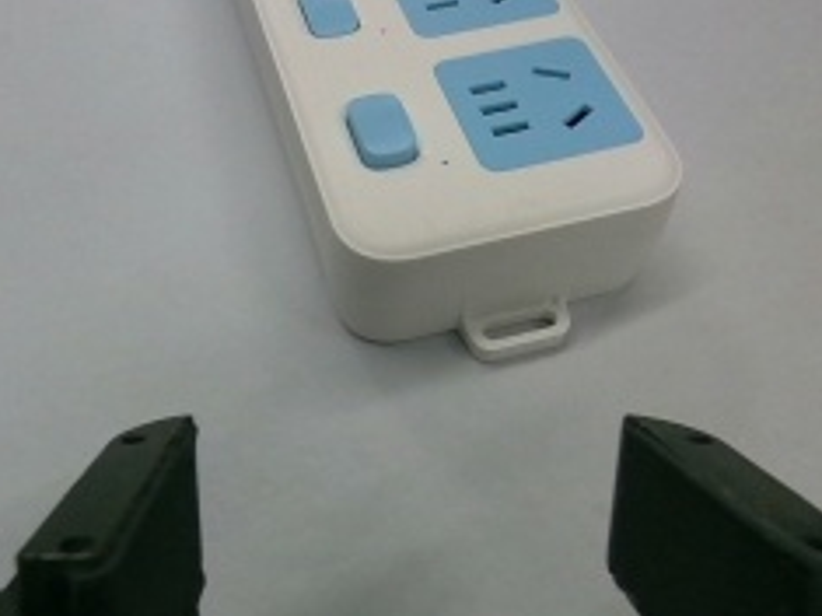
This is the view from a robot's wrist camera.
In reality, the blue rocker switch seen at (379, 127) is 0.012 meters wide.
